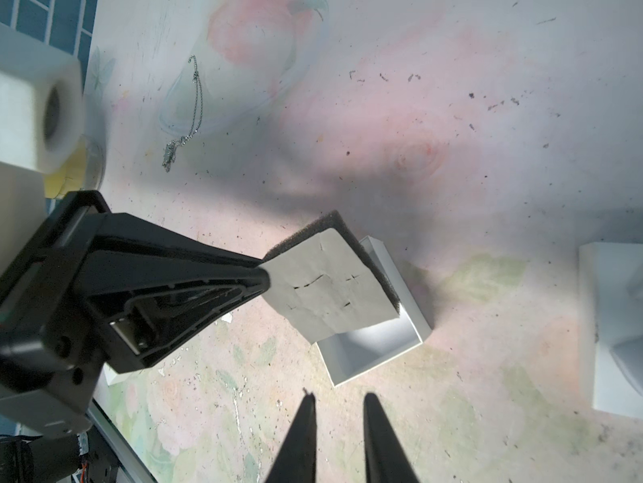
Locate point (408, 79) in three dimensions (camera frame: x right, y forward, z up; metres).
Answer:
(0.067, 0.209, 0.115)

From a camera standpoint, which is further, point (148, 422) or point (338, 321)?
point (148, 422)

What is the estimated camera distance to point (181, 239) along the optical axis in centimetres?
12.6

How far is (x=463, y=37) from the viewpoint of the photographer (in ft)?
0.622

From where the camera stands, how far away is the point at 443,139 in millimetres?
191

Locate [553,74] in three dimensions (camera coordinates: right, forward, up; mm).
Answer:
(140, 161, 94)

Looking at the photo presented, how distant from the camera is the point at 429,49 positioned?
0.202m

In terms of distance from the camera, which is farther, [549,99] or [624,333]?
[549,99]

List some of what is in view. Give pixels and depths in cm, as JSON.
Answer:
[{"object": "foam insert", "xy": [332, 293], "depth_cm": 14.6}]

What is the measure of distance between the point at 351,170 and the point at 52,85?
0.597 ft

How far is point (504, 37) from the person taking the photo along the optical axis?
0.176 metres

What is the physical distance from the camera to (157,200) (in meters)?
0.382

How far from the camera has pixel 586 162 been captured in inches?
5.84

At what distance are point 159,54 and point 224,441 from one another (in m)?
0.479

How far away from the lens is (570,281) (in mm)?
147

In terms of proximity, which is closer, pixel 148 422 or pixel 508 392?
pixel 508 392

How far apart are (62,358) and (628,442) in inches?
10.06

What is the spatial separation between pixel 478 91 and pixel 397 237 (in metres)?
0.106
